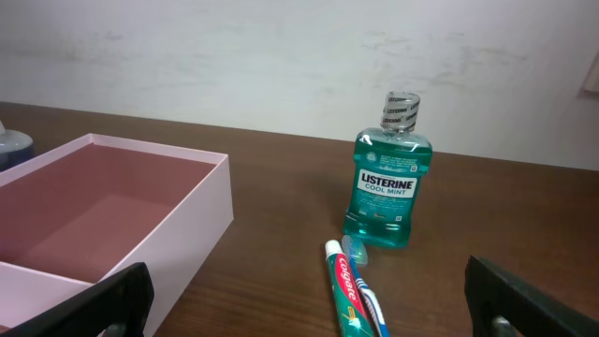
what's the side-to-side gap from the fingers to the toothpaste tube at (348,303)
(Unit: cm) Answer in a sentence. -> The lateral offset of the toothpaste tube at (348,303) from the gripper fingertips is 4.5 centimetres to the right.
Is the fingertip distance to the teal mouthwash bottle shorter than 9.9 centimetres? Return a boolean. -> False
How much should the hand move up or down, in its own frame, to line up with the toothpaste tube at (348,303), in cm? Answer in a sentence. -> Aligning the fingers with the toothpaste tube at (348,303), as seen in the wrist camera, takes a vertical move of 14.8 centimetres down.
How far is the toothpaste tube at (348,303) in front of your fingers, counting only the direction they point, in cm? Answer in a sentence. -> The gripper's remaining advance to be level with the toothpaste tube at (348,303) is 12.1 centimetres.
